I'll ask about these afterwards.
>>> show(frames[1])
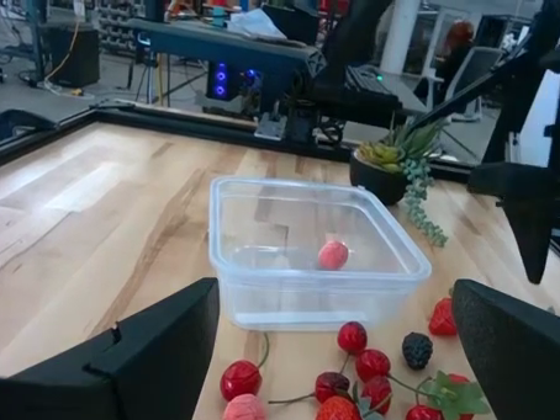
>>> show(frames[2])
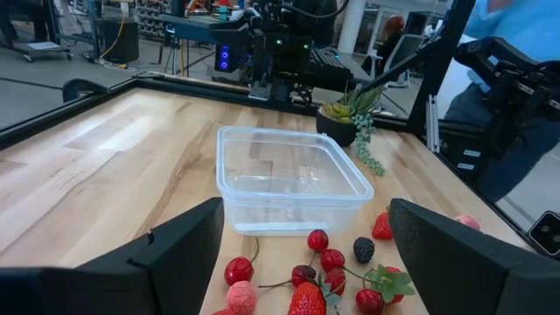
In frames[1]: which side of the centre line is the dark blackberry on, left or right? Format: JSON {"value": "right"}
